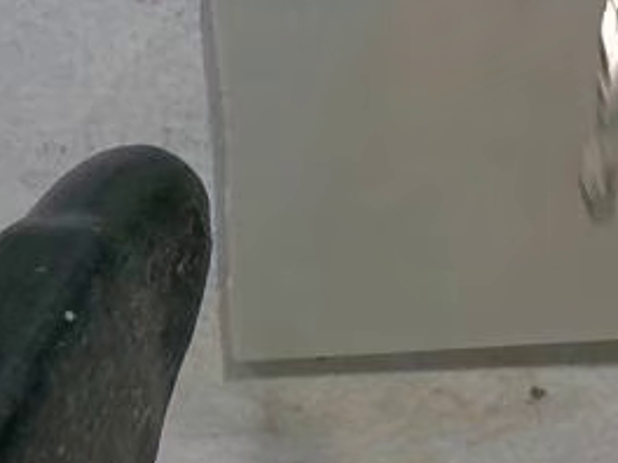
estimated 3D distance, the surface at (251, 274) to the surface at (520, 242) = 78 mm.
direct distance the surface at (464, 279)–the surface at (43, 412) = 222 mm.
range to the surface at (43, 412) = 66 mm.
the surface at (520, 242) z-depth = 274 mm.
